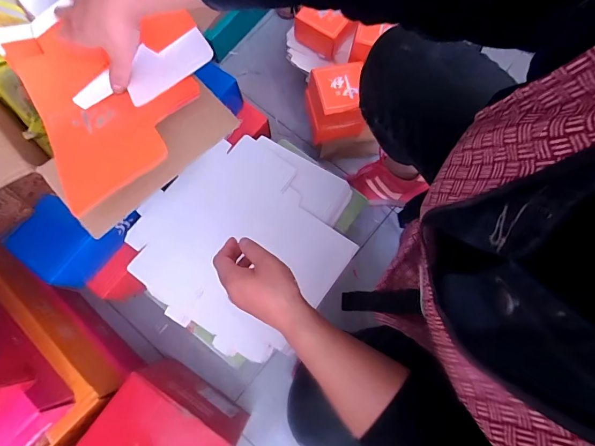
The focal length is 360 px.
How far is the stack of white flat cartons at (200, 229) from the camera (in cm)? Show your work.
Edges: (300, 157), (182, 327)
Real size ≈ 36.2 cm
Size in the image = √((300 - 182)² + (327 - 157)²) = 207 px
Distance = focal length × real size / size in the image = 360 × 36.2 / 207 = 63.0 cm
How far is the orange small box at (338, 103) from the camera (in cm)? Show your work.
Edges: (335, 64), (335, 141)
Real size ≈ 16.1 cm
Size in the image = 141 - 64 = 77 px
Distance = focal length × real size / size in the image = 360 × 16.1 / 77 = 75.3 cm
